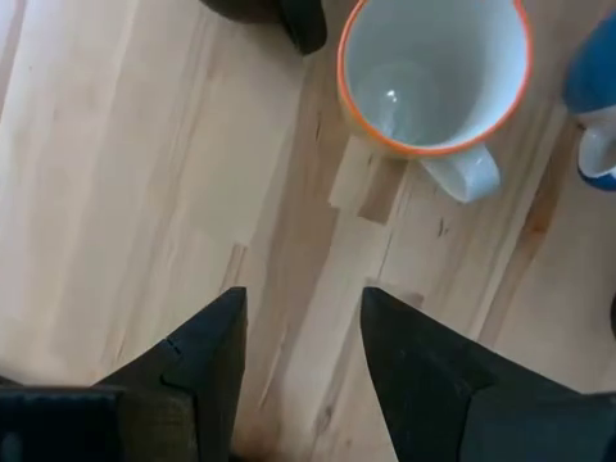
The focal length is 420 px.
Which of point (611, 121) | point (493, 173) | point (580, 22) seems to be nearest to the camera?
point (493, 173)

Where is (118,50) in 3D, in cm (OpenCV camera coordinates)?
(-14.2, -13.5, 30.0)

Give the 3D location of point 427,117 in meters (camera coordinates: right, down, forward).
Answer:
(0.082, -0.078, 0.294)

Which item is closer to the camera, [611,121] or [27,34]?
[611,121]

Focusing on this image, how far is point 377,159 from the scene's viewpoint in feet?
0.982

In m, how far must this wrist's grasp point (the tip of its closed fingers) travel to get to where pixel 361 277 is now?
0.201

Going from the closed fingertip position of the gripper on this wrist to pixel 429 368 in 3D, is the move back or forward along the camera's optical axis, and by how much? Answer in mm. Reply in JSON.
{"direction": "back", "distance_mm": 37}

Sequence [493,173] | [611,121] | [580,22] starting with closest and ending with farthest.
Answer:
[493,173], [611,121], [580,22]

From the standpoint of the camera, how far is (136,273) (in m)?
0.314

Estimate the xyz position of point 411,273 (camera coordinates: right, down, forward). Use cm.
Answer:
(7.3, 3.1, 30.5)

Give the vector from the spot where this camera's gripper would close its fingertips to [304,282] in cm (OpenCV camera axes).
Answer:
(-0.4, 1.8, 19.9)

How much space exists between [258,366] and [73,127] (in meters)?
0.233

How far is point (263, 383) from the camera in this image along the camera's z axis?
0.316 m

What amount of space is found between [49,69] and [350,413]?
35.0cm

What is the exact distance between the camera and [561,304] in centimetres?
30.2

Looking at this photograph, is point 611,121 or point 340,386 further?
point 340,386

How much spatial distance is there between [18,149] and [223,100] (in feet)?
0.559

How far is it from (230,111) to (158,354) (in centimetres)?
26.0

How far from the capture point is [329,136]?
300 mm

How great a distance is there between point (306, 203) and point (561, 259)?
180 millimetres

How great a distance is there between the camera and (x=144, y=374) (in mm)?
60

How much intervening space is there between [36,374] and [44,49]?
261 mm

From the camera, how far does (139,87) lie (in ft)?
0.990

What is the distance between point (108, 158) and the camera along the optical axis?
30.7cm

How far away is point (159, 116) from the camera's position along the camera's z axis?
303mm

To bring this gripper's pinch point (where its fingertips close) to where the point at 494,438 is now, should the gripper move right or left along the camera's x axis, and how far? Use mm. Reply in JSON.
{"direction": "right", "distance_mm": 24}
